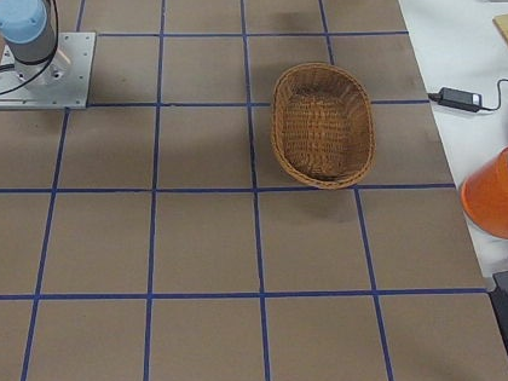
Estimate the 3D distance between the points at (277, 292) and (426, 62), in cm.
84.7
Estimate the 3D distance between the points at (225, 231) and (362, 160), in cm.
35.7
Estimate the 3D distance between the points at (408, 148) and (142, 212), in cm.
67.4
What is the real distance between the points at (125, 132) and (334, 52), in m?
0.63
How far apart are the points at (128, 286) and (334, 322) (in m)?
0.43
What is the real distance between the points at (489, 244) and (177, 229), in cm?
74.7
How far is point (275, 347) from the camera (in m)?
0.90
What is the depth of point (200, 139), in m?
1.13
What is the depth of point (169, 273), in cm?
96.7
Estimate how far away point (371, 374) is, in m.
0.87
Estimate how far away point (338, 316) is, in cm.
92.4
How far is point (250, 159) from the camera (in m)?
1.10
